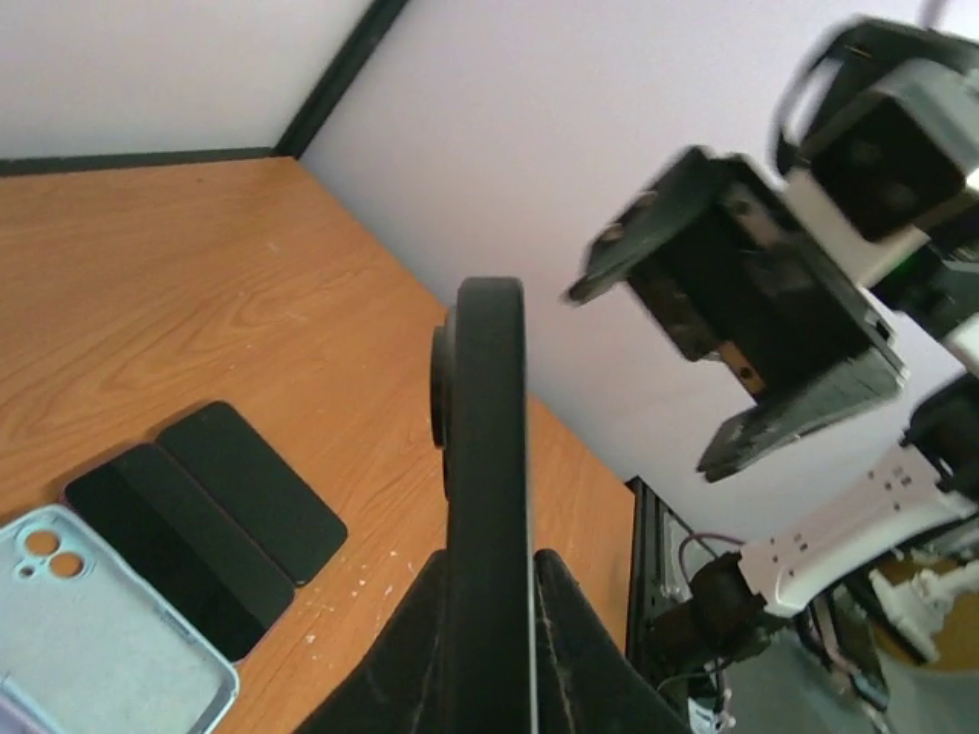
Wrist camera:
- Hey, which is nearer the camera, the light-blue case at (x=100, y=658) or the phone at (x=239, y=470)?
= light-blue case
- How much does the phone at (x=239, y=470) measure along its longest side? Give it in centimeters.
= 14.6
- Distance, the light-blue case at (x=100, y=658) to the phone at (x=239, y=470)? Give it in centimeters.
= 15.0
